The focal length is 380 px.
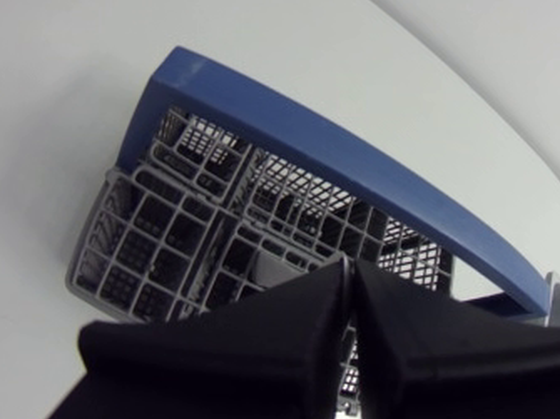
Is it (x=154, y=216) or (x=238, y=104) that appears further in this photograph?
(x=154, y=216)

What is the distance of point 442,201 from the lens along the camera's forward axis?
123 millimetres

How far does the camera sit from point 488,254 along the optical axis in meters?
0.13

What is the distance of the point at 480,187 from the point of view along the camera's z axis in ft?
1.55

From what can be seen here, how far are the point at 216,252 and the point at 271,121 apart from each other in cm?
10.0

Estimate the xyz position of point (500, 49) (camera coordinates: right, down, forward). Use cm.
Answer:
(32.8, -24.2, 46.4)

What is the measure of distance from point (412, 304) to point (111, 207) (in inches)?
5.96

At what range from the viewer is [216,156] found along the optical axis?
21.0cm

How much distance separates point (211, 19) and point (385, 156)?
0.33 m

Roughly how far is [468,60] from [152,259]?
558mm

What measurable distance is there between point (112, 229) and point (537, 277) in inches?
8.01

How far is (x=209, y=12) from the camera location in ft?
1.20

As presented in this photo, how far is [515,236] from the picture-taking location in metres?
0.48

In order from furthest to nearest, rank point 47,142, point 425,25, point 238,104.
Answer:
point 425,25 > point 47,142 > point 238,104

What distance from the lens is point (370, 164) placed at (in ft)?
0.38

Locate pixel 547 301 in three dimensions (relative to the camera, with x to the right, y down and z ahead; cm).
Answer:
(13.0, 5.0, 15.2)

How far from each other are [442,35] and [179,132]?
479 mm

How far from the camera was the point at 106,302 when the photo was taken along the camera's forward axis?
0.16 metres

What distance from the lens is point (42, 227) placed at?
256 millimetres

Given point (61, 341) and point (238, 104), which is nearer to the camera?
point (238, 104)

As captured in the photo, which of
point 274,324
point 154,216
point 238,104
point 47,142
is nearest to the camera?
point 274,324

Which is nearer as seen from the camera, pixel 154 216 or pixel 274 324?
pixel 274 324

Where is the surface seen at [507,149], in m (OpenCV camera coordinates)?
(0.368, -0.094, 0.532)
